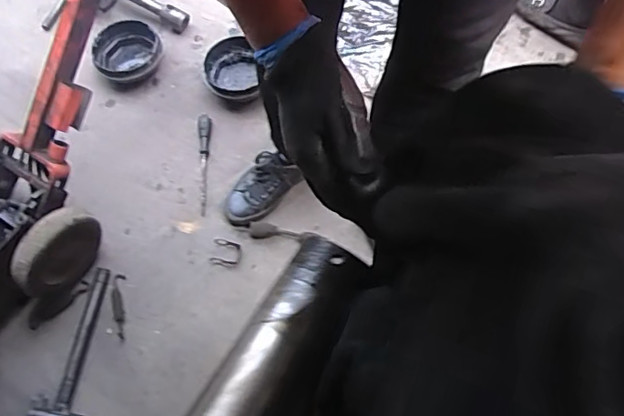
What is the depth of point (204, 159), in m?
1.12
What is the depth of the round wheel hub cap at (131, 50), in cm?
125.9
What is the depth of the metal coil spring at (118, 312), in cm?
101.2
